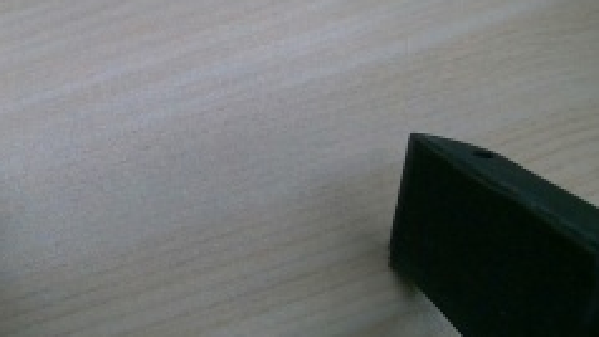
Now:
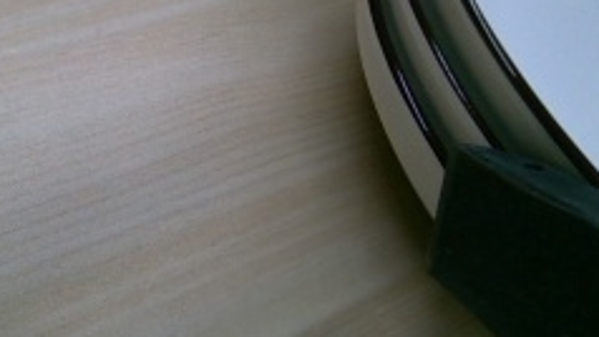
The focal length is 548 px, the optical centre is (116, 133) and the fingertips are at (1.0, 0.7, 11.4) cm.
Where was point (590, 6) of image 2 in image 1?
out of view
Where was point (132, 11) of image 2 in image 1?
[445, 19]
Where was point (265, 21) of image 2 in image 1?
out of view
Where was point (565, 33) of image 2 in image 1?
out of view
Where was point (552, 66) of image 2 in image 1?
out of view
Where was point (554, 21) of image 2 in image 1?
out of view
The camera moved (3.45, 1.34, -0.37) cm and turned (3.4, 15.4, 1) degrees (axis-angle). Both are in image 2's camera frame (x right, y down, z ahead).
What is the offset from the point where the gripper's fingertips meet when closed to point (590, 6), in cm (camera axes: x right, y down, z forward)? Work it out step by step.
In image 1: out of view, so can't triangulate
Depth by eye ≈ 16.8 cm
Right of the camera ≈ 14.7 cm
Down from the camera ≈ -4.0 cm
From the fingertips = (right, down, depth) - fingertips = (14.7, -4.0, 16.8) - (1.0, 0.7, 11.4) = (13.7, -4.7, 5.4) cm
Between the fingers? no
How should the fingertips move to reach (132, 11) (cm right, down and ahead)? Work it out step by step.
In image 1: (445, 19)
Lens distortion: small
With the camera's turn undone = (445, 19) rotated by (-3.4, -15.4, -1) degrees = (265, 59)
Disparity in x = 265 - 132 = 133 px
Pixels from centre = 265 - 116 = 149 px
Depth = (focal length · move right - pixels from centre · move ahead) / disparity = (548 · 3.45 - 149 · (-0.37)) / 133 = (1890.6 - (-55.13)) / 133 = 1945.73 / 133 = 14.6 cm
Right of the camera = (x - centre x) · depth / focal length = (132 - 116) · 14.6 / 548 = 0.4 cm
Down from the camera = (y - centre y) · depth / focal length = (11 - 133) · 14.6 / 548 = -3.3 cm
From the fingertips = (right, down, depth) - fingertips = (0.4, -3.3, 14.6) - (1.0, 0.7, 11.4) = (-0.6, -4.0, 3.2) cm
Between the fingers? no
